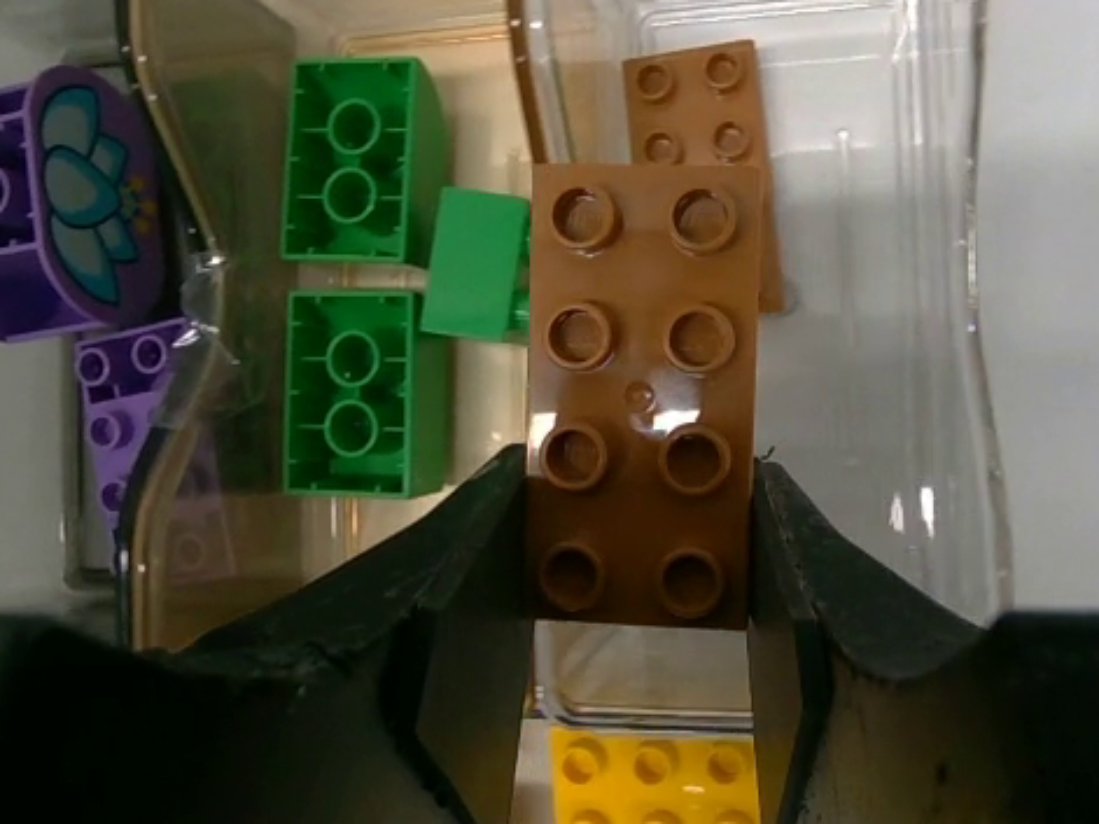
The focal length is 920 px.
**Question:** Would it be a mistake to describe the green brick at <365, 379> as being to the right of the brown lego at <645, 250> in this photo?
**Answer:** Yes.

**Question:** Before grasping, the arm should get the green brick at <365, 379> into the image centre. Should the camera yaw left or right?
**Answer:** Left.

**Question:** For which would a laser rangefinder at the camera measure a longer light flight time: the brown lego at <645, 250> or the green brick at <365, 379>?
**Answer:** The green brick.

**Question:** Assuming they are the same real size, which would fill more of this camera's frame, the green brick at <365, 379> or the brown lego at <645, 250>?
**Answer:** The brown lego.

